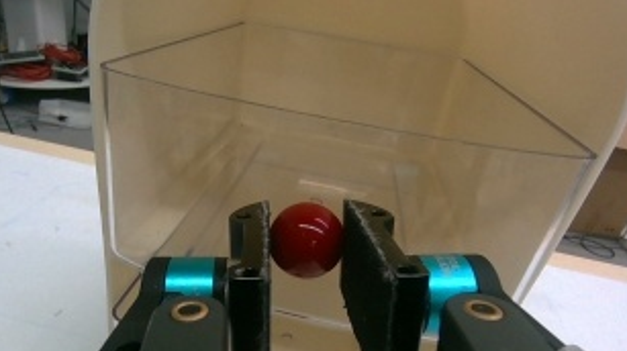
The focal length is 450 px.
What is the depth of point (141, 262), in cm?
14.7
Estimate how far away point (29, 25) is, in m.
2.705
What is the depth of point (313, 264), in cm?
9.6
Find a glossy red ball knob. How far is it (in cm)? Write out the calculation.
Position in the image: (307, 227)
Edges: (307, 203), (307, 276)
Apparent size = 276 − 203 = 73 px
True size ≈ 1.6 cm
Distance from the camera = focal length × true size ÷ apparent size = 450 × 1.6 ÷ 73 = 9.9 cm
